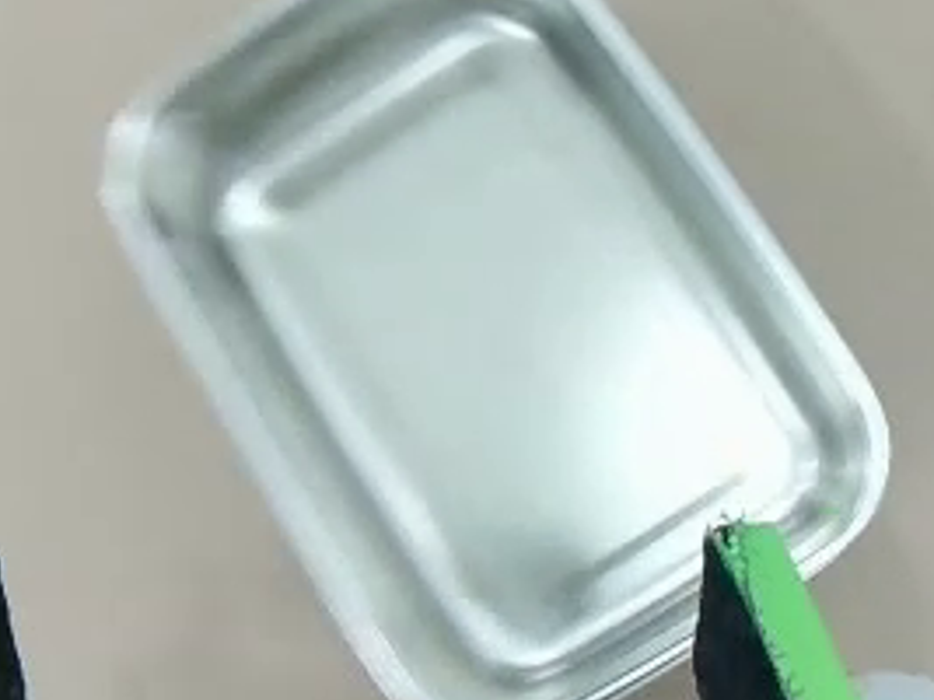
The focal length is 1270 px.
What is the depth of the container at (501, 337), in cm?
31.5
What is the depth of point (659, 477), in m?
0.33
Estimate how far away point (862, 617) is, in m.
0.31
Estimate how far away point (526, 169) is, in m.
0.35
